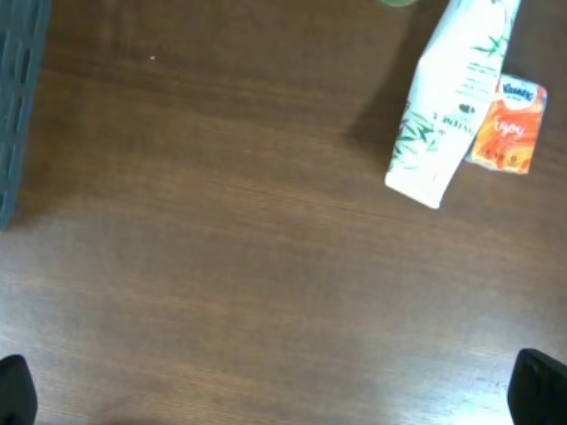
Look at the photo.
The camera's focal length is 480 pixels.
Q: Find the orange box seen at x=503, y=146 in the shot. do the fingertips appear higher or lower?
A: lower
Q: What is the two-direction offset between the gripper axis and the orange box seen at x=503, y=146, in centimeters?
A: 18.9 right / 5.7 down
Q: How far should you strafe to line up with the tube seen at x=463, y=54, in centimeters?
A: 15.0 right
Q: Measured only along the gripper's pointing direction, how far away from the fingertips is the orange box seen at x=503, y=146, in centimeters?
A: 31.2
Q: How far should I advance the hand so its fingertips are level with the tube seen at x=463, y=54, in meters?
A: 0.330
